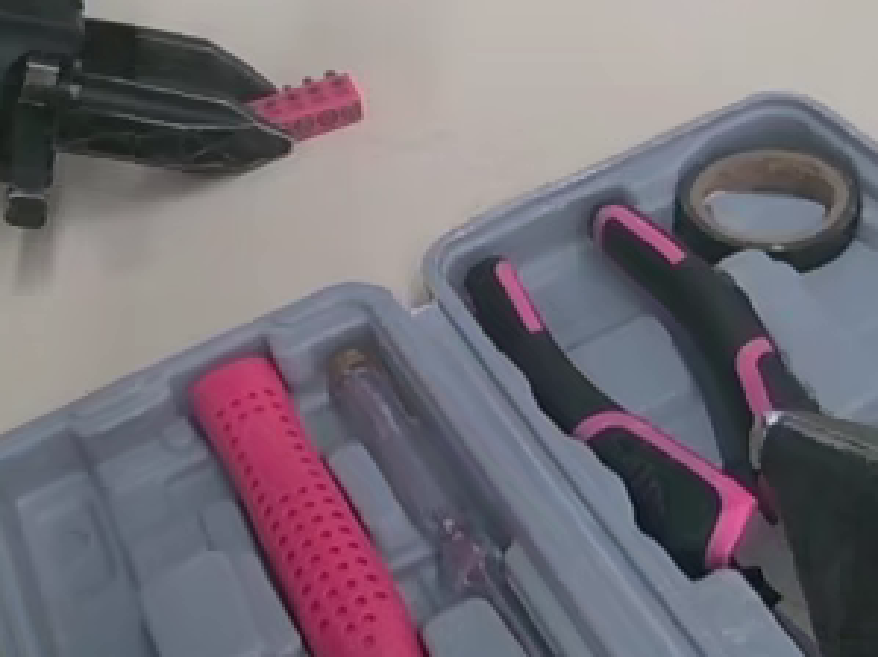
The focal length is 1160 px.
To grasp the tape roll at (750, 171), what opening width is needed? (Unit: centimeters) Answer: About 4.4 centimeters across.
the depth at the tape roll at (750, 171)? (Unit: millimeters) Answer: I'd estimate 313 millimeters.
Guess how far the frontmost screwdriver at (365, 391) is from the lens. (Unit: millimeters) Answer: Depth: 288 millimeters.
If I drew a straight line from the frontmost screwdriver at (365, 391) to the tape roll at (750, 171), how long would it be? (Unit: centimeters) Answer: Just about 12.5 centimeters.
